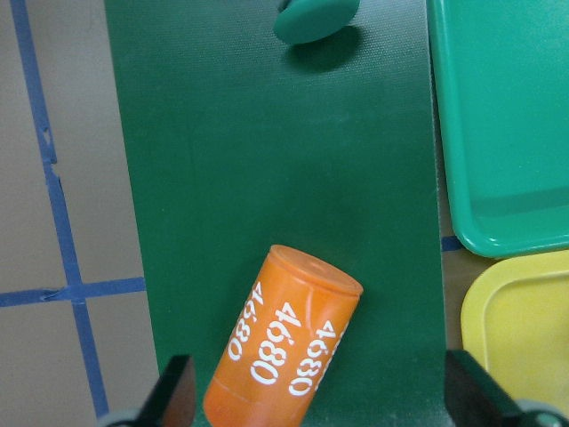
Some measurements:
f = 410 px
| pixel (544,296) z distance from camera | 278 millimetres. |
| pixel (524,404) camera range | 286 millimetres. |
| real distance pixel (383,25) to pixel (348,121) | 47 millimetres. |
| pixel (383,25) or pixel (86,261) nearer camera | Pixel (383,25). |
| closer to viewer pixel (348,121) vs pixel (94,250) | Pixel (348,121). |
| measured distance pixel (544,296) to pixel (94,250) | 305 millimetres. |
